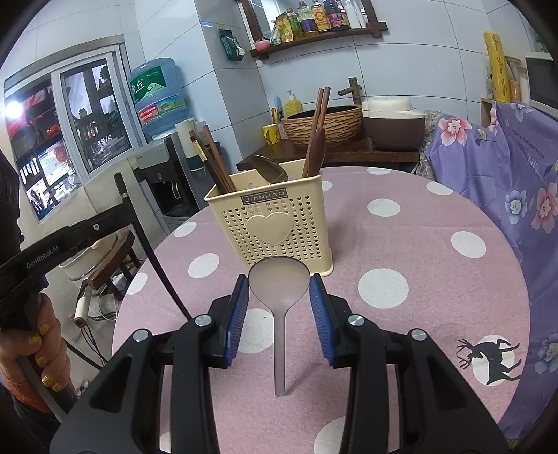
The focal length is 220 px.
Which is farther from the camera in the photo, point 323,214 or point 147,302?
point 147,302

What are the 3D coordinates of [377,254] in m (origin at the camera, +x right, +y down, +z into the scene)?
(0.151, 0.044, 0.305)

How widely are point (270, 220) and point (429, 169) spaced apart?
65.8 cm

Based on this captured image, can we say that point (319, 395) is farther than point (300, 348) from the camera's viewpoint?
No

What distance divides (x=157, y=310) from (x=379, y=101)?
808mm

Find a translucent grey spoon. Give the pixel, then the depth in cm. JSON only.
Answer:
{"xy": [279, 283], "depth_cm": 12.1}

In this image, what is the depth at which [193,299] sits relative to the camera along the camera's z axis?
0.324 metres

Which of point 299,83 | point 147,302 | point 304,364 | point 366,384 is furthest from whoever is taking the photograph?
point 299,83

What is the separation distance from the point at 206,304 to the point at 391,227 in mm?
338

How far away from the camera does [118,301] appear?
1.679 feet

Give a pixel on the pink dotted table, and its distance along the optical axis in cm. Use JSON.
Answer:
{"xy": [418, 251], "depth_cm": 28.0}

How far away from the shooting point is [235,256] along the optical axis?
39.3cm

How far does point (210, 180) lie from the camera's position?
1042mm

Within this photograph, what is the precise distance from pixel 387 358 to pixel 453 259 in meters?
0.286

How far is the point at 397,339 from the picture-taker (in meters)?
0.067

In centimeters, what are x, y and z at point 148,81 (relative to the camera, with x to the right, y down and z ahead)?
(-59.4, -64.9, 66.9)

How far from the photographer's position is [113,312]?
1.628 ft

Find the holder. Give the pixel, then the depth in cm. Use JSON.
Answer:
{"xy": [275, 227], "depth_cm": 25.9}

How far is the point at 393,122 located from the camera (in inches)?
21.92

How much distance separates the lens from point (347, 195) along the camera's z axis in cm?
47.2

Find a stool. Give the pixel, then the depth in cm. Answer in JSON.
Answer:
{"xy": [111, 258], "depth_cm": 48.7}
